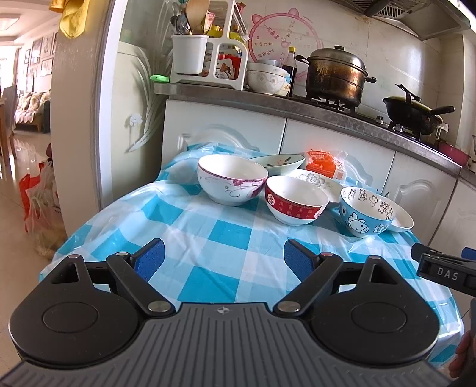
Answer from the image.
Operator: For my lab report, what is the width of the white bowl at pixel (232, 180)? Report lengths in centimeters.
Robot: 10.7 cm
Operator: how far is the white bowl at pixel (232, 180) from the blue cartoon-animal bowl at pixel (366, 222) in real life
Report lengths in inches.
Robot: 8.8 in
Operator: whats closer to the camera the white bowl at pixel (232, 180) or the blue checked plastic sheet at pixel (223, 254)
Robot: The blue checked plastic sheet
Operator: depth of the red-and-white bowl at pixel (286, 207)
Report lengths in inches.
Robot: 12.4 in
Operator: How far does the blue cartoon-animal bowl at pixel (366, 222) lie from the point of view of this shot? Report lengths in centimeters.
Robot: 29.8 cm
